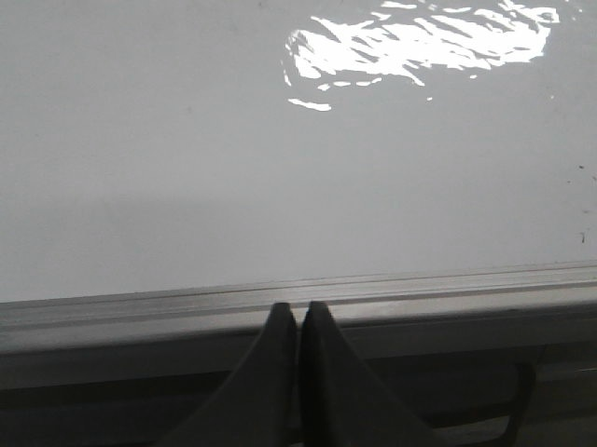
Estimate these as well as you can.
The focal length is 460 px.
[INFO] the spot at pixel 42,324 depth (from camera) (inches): 7.0
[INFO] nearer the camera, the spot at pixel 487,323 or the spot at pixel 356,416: spot at pixel 356,416
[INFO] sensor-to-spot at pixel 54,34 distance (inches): 8.2
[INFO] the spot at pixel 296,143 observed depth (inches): 8.2
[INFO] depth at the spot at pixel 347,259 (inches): 7.9
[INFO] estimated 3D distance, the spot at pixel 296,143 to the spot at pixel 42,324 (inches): 4.9
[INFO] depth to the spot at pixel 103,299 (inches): 7.3
